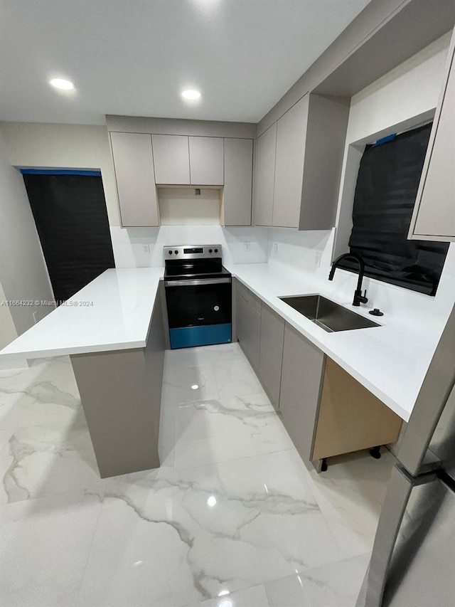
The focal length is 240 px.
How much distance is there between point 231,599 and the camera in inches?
38.9

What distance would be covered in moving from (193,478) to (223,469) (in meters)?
0.19

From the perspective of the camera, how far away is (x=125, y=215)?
243 centimetres

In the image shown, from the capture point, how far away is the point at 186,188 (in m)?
2.75

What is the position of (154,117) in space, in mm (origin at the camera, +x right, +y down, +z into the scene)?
(-678, -1732, 2240)

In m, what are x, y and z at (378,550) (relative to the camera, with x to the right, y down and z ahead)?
(0.38, 0.61, 0.60)

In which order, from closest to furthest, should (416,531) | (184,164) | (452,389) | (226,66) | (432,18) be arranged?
1. (452,389)
2. (416,531)
3. (432,18)
4. (226,66)
5. (184,164)

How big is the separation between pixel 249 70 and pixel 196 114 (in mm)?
813

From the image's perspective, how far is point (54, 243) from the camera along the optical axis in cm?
294

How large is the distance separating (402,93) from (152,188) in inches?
79.9

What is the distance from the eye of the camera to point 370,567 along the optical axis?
626 millimetres

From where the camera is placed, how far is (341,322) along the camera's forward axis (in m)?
1.67

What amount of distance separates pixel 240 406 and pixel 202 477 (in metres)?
0.62

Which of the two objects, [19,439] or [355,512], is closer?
[355,512]

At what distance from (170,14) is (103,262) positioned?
2.54 meters

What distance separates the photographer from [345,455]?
159cm

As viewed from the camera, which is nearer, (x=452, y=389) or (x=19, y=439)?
(x=452, y=389)

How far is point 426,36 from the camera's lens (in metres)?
1.09

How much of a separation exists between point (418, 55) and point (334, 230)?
0.95 meters

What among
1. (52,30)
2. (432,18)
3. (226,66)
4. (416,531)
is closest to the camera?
(416,531)

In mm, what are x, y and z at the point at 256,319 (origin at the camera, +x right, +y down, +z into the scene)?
(253, 137, 2113)

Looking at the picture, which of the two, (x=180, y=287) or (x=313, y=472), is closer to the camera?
(x=313, y=472)

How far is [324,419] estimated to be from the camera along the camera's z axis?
4.32ft
